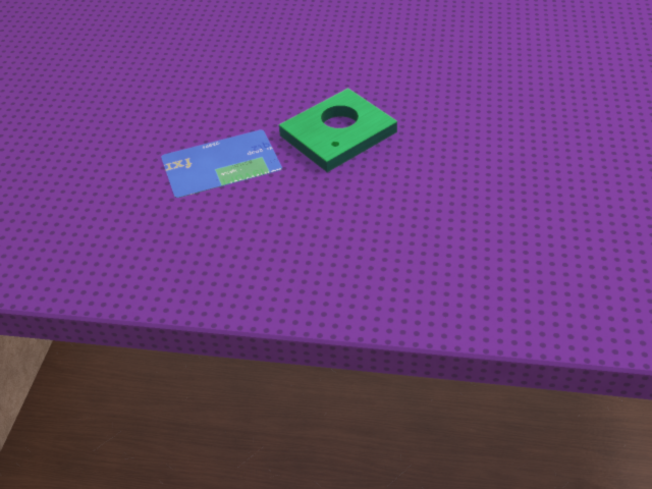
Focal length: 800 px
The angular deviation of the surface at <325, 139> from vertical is 89 deg.
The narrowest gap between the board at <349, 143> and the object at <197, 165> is 0.010 m.
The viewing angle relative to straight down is 44 deg.
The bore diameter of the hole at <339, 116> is 0.031 m.
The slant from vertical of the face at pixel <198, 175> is 90 deg.
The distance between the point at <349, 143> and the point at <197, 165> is 0.122 m.
